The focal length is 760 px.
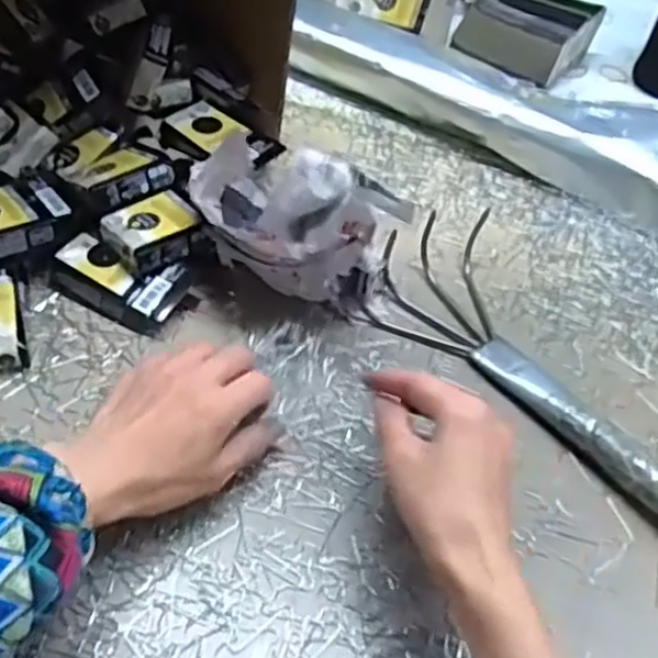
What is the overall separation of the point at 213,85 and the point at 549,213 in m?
0.316

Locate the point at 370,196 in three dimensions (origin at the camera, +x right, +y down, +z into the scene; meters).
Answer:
(0.035, -0.113, 0.644)

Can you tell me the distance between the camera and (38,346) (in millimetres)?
520

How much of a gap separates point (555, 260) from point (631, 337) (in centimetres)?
9.3

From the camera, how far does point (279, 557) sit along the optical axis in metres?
0.443

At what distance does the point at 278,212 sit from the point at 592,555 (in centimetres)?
28.6

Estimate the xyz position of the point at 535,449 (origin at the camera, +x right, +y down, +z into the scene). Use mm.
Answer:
(134, 78, 509)

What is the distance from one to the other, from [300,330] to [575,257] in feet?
0.839

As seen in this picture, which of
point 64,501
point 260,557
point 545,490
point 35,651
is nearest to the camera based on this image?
point 64,501

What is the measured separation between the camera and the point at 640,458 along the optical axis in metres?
0.486

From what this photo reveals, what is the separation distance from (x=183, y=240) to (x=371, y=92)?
28.9 centimetres

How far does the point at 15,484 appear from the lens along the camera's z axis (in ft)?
1.107

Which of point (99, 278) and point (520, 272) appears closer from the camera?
point (99, 278)

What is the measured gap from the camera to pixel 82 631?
0.403 metres

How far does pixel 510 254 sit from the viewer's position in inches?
25.21

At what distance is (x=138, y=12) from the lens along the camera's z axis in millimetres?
604

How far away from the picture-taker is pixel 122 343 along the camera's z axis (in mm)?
535

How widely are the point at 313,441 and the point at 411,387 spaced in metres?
0.104

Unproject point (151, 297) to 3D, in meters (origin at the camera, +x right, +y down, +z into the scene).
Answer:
(-0.127, -0.023, 0.539)

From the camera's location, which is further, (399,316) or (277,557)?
(399,316)

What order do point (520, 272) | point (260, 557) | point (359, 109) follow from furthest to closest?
1. point (359, 109)
2. point (520, 272)
3. point (260, 557)

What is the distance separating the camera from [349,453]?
0.494 meters

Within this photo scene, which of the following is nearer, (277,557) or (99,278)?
(277,557)
